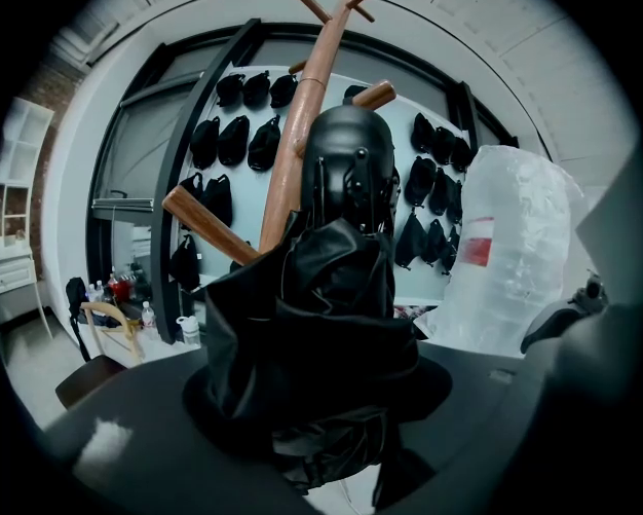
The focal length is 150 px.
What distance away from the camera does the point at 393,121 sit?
647 millimetres

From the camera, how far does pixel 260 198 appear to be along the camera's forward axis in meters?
0.649

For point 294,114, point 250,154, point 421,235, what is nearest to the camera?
point 294,114

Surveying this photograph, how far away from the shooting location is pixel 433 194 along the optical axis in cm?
69.5

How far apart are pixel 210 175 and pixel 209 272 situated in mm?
477

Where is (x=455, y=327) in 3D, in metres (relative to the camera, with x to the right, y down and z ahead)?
(0.291, 0.152, 0.257)

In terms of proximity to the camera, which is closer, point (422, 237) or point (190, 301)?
point (422, 237)

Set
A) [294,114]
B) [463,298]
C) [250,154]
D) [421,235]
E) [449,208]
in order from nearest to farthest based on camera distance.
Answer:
1. [294,114]
2. [463,298]
3. [250,154]
4. [421,235]
5. [449,208]

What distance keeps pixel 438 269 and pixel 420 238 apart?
315 millimetres

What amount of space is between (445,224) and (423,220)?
17.6 centimetres

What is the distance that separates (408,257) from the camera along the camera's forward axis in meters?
0.704

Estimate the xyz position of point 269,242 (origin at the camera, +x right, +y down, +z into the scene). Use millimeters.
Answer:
(-46, -14, 132)

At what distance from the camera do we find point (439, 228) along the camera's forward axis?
717mm

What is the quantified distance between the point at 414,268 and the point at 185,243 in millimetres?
1185

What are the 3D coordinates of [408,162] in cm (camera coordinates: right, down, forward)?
(46.2, -50.6, 68.8)

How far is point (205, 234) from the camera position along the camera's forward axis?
0.302 ft

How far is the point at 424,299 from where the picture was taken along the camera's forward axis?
0.817 meters

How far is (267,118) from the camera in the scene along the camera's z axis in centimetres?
58.8

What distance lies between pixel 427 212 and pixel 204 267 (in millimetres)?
1195

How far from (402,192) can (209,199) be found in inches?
34.85

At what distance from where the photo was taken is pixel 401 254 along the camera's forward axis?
28.19 inches

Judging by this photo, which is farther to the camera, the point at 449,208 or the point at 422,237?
the point at 449,208

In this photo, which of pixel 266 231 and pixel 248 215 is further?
pixel 248 215
